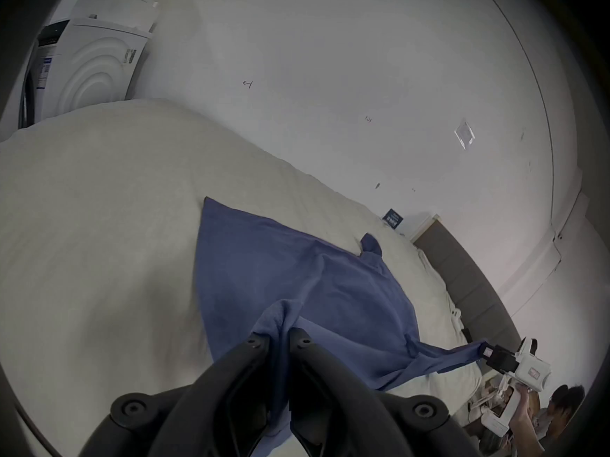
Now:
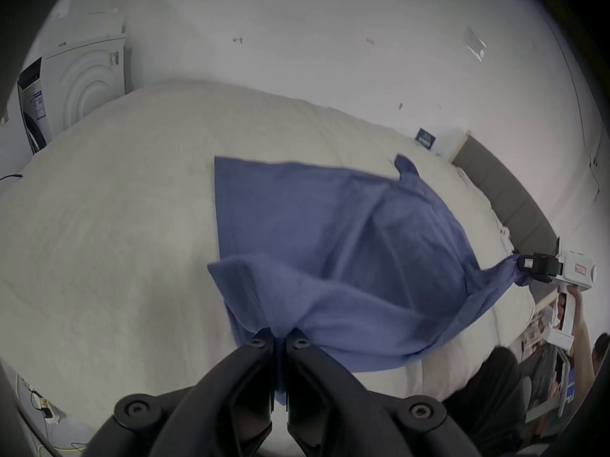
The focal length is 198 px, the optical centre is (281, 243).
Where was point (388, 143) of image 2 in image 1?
[357, 222]
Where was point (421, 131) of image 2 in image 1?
[391, 211]
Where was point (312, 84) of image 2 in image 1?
[300, 147]
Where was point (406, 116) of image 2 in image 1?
[379, 194]
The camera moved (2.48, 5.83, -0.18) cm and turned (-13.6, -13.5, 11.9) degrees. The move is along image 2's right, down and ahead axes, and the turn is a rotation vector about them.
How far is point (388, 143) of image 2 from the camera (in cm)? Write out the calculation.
Same point in image 1: (357, 222)
Lens distortion: too large to triangulate
Depth ≈ 68.9 cm
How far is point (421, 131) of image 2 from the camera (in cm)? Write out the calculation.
Same point in image 1: (391, 211)
Lens distortion: too large to triangulate
Depth ≈ 98.1 cm
